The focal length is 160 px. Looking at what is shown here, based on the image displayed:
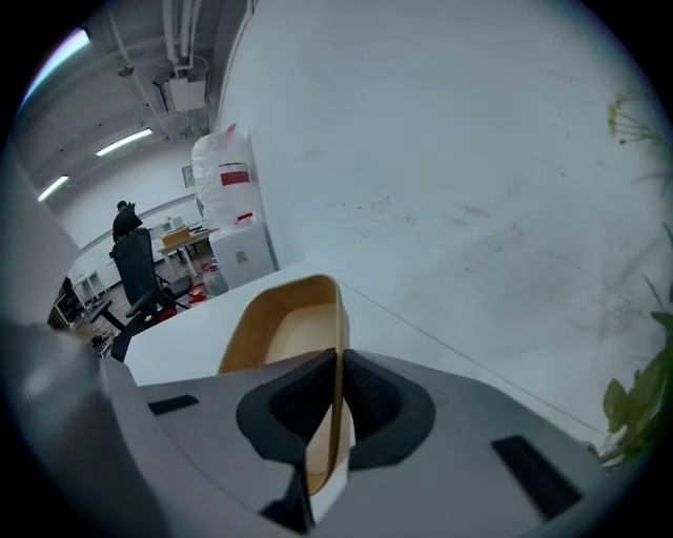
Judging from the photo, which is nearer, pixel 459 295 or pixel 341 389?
pixel 341 389

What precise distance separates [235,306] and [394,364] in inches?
15.70

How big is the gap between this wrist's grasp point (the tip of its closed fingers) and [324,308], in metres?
0.054

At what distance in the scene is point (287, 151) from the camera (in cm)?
37.9

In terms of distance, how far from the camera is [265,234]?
0.821 meters

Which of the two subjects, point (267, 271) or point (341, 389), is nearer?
point (341, 389)

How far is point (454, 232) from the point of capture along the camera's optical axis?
167mm

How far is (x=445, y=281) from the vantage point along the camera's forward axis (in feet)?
0.650

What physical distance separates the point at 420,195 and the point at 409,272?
117 millimetres

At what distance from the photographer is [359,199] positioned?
26.4 centimetres

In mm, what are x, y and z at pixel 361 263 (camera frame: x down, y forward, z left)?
(-17, 323, -46)

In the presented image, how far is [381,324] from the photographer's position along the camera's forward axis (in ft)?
0.928

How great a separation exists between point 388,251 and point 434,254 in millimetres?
79

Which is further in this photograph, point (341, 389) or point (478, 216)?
point (478, 216)

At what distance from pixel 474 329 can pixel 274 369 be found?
0.255 meters

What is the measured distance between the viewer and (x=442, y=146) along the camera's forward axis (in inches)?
5.32

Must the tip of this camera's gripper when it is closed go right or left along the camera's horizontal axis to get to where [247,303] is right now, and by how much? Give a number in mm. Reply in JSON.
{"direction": "left", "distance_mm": 221}

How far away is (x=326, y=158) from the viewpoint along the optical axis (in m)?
0.282

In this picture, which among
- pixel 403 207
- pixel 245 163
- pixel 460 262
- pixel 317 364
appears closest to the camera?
pixel 317 364

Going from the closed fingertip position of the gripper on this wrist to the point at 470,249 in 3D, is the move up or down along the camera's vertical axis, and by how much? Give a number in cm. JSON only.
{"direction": "up", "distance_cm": 7.9}

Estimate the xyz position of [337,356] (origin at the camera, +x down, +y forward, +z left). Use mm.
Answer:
(58, 101, 1)

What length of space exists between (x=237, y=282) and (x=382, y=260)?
0.826 metres

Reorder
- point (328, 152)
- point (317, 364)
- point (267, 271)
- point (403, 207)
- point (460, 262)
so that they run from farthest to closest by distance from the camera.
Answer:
point (267, 271) → point (328, 152) → point (403, 207) → point (460, 262) → point (317, 364)

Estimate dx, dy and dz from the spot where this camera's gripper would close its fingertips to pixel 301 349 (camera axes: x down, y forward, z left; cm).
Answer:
(2.3, 3.7, 3.0)

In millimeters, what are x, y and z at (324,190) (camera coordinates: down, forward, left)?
(-178, 328, 32)

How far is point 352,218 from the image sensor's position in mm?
294

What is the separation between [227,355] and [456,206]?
0.300 metres
